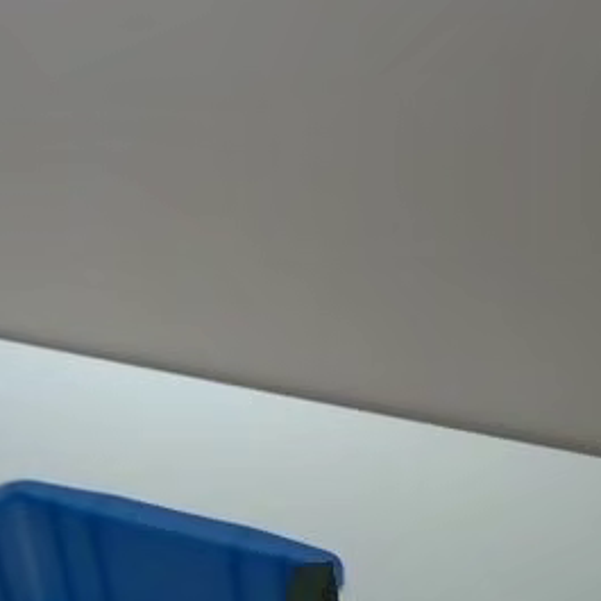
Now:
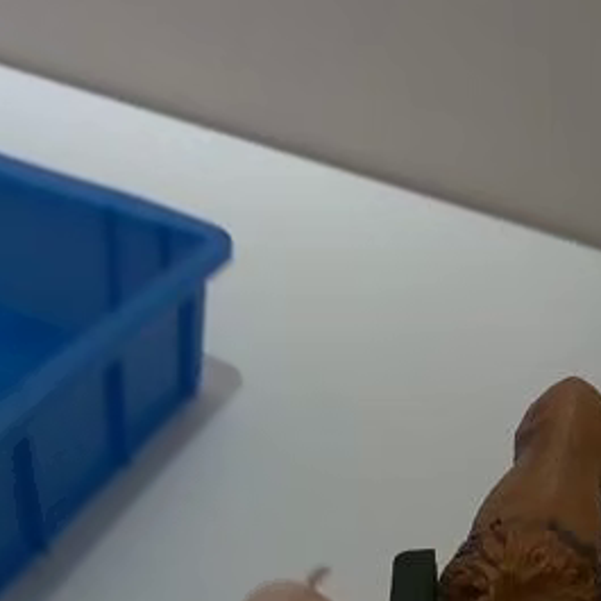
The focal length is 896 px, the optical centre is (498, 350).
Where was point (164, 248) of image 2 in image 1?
[282, 576]
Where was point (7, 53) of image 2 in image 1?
[134, 353]
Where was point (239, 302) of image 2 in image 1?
[354, 591]
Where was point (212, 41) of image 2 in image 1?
[308, 325]
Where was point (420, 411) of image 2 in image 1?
out of view
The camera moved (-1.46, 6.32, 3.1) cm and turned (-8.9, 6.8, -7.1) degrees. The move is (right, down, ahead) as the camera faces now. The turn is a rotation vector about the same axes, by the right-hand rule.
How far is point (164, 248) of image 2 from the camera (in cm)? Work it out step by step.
In image 1: (282, 576)
Lens distortion: small
With the camera's turn undone = (282, 576) rotated by (8.9, -6.8, 7.1) degrees = (154, 403)
Parallax in y = 403 - 248 = 155 px
Pixels from centre = 403 - 350 = 53 px
Depth = (focal length · move down - pixels from centre · move ahead) / parallax = (896 · 6.32 - 53 · 3.1) / 155 = (5662.72 - 164.3) / 155 = 5498.42 / 155 = 35.5 cm
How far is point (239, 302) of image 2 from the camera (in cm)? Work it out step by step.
In image 1: (354, 591)
Lens distortion: small
With the camera's turn undone = (354, 591) rotated by (8.9, -6.8, 7.1) degrees = (227, 425)
Parallax in y = 425 - 302 = 123 px
Pixels from centre = 425 - 350 = 75 px
Depth = (focal length · move down - pixels from centre · move ahead) / parallax = (896 · 6.32 - 75 · 3.1) / 123 = (5662.72 - 232.5) / 123 = 5430.22 / 123 = 44.1 cm
